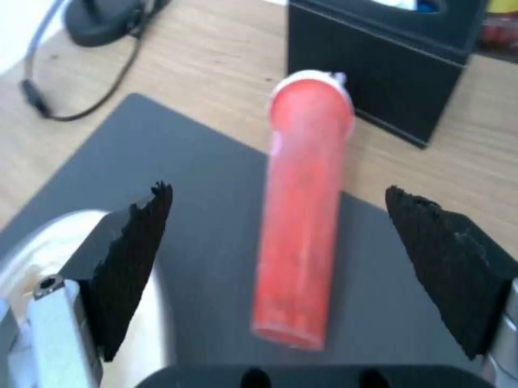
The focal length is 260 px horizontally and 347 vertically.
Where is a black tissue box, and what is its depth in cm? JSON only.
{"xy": [389, 65], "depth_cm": 28.8}
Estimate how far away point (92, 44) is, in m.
0.451
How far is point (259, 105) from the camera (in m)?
0.369
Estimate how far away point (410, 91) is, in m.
0.290
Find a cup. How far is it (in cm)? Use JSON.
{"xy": [301, 216], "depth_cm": 21.2}
